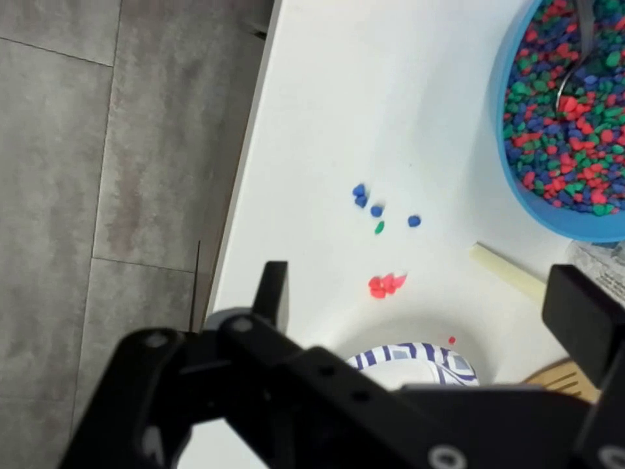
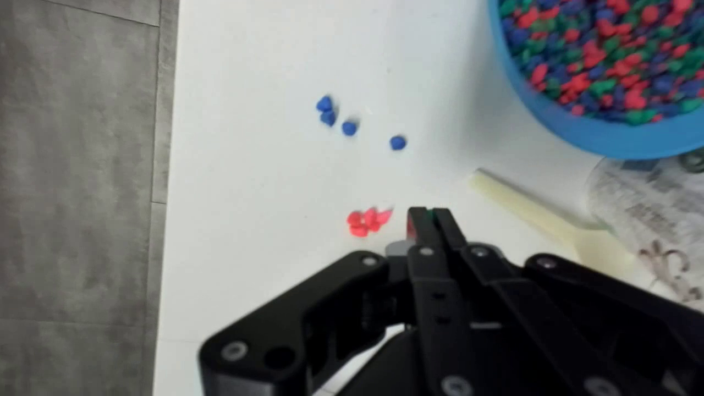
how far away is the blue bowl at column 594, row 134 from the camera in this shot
roughly 18.8 cm

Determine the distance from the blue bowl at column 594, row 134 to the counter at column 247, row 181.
roughly 17.9 cm

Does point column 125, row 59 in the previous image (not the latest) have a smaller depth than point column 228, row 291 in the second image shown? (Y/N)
N

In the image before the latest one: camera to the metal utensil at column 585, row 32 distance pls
roughly 24.5 cm

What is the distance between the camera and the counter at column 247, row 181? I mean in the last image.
roughly 23.1 cm

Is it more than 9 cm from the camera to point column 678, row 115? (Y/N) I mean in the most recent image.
Y

